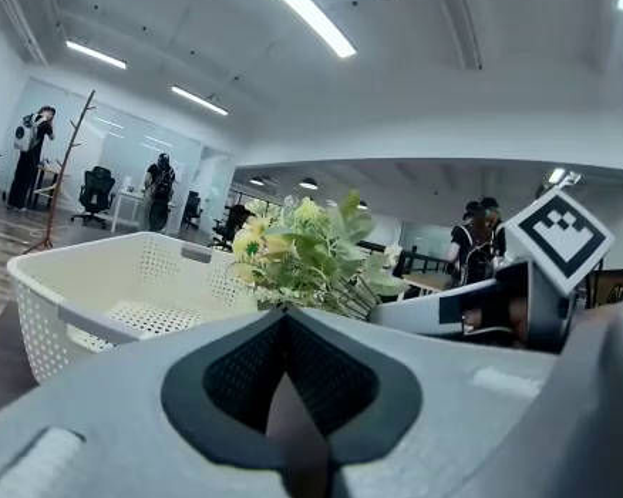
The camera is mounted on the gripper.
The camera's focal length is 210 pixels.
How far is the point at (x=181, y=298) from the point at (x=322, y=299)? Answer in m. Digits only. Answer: 0.38
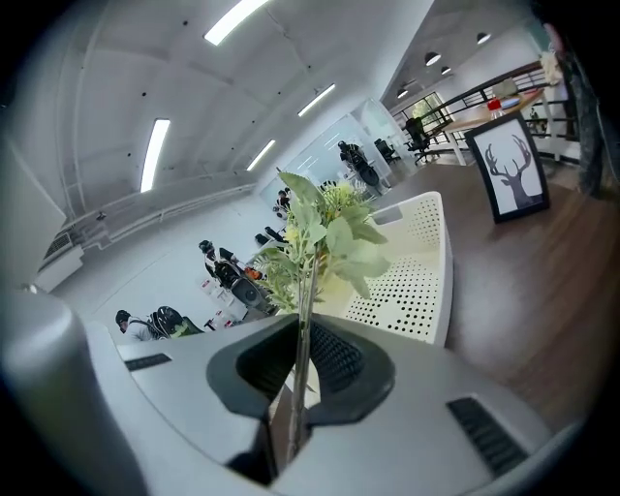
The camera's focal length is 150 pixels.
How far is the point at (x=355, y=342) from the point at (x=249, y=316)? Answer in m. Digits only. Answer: 3.38
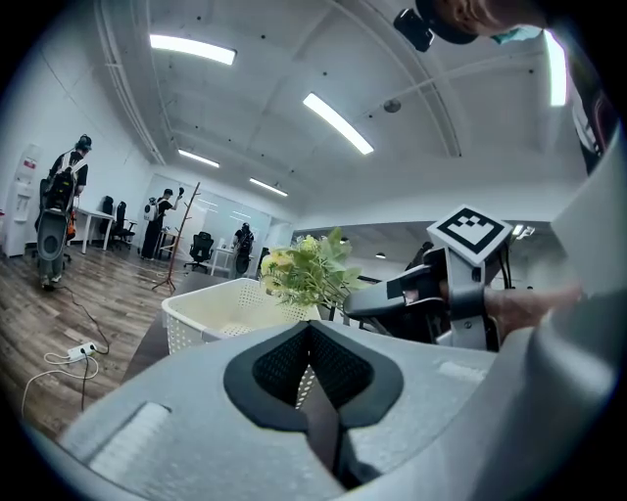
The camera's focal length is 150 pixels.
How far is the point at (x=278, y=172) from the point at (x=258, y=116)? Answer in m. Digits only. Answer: 2.03
